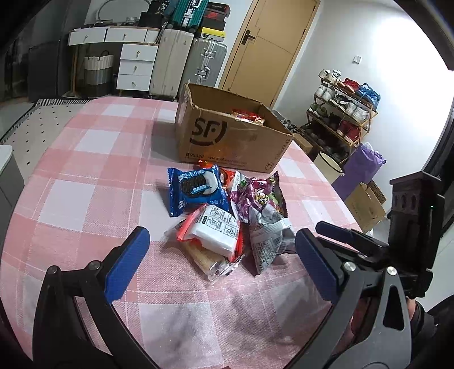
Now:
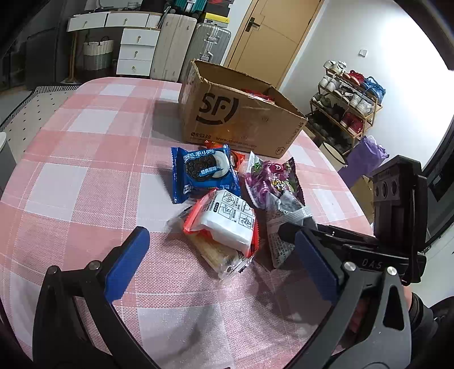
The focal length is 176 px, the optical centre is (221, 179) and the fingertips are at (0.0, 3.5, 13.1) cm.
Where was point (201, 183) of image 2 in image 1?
[193, 199]
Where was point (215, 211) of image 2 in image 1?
[204, 223]
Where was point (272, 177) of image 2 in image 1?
[256, 193]
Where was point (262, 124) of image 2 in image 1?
[250, 143]
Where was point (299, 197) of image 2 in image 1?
[283, 209]
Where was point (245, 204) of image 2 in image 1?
[231, 217]
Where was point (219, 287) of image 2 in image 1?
[208, 288]
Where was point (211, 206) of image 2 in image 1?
[200, 219]
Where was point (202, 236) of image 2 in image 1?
[193, 244]
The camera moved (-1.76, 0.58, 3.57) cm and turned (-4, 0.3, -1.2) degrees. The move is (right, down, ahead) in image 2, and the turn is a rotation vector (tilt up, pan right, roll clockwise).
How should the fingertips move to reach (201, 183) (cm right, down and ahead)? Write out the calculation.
Same point in image 1: (193, 199)
Lens distortion: small
Without the rotation = (193, 199) rotated by (4, -0.3, 1.2) degrees = (192, 186)
Shift in x = 192 − 201 = -9 px, too small to triangulate
Estimated depth ≈ 22.4 cm
Right of the camera = (x − centre x) × depth / focal length = (201 − 221) × 22.4 / 176 = -2.5 cm
Down from the camera = (y − centre y) × depth / focal length = (183 − 179) × 22.4 / 176 = 0.5 cm
Offset = (right, down, depth) − fingertips = (-2.5, 0.5, 22.4) − (0.0, 3.5, 13.1) = (-2.5, -3.0, 9.3) cm
Between the fingers? no
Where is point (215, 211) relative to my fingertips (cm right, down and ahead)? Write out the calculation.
Same point in image 1: (204, 223)
Lens distortion: too large to triangulate
Estimated depth ≈ 17.6 cm
Right of the camera = (x − centre x) × depth / focal length = (215 − 221) × 17.6 / 176 = -0.6 cm
Down from the camera = (y − centre y) × depth / focal length = (211 − 179) × 17.6 / 176 = 3.2 cm
Offset = (right, down, depth) − fingertips = (-0.6, 3.2, 17.6) − (0.0, 3.5, 13.1) = (-0.6, -0.3, 4.5) cm
Between the fingers? no
